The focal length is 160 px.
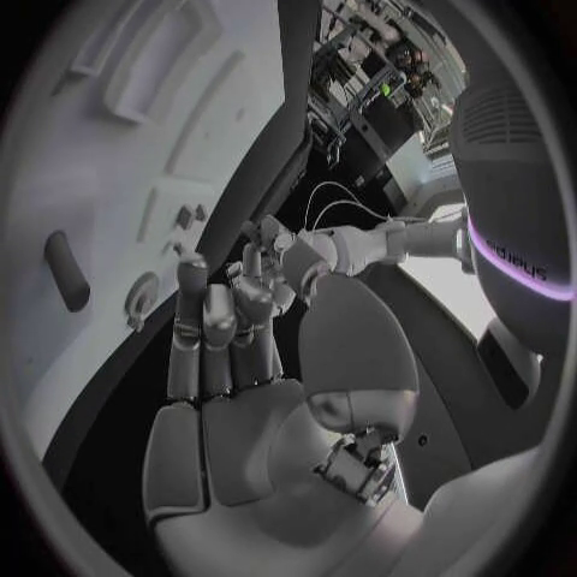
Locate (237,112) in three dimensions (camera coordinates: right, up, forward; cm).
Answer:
(-5.6, 16.5, 14.2)

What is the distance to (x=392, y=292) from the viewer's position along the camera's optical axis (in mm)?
2127

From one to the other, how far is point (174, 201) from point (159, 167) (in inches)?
1.86

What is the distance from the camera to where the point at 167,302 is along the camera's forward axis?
0.32 m

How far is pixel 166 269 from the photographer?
23.1 centimetres

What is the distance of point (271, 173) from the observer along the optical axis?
0.50 meters

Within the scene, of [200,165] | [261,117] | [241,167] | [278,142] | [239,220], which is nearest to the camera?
[200,165]

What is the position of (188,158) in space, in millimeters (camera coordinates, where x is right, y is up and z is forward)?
(-98, 105, 126)

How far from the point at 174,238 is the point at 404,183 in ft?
12.63

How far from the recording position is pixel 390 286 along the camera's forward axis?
219.6 centimetres

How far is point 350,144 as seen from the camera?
2.980 ft

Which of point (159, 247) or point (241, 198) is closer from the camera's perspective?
point (159, 247)

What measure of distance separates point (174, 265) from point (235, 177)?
0.17 meters

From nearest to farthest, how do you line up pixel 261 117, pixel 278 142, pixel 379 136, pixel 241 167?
pixel 261 117, pixel 241 167, pixel 278 142, pixel 379 136

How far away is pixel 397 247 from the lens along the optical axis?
1.423 feet

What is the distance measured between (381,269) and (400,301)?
608mm

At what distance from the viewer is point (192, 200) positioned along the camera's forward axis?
18.3 centimetres

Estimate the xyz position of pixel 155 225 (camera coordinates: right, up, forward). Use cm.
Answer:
(-14.1, 5.4, 13.7)

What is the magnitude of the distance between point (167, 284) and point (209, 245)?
160 mm

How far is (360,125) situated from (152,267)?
1255 millimetres

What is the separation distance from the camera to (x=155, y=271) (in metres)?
0.20

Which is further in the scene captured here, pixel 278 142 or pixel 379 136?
pixel 379 136
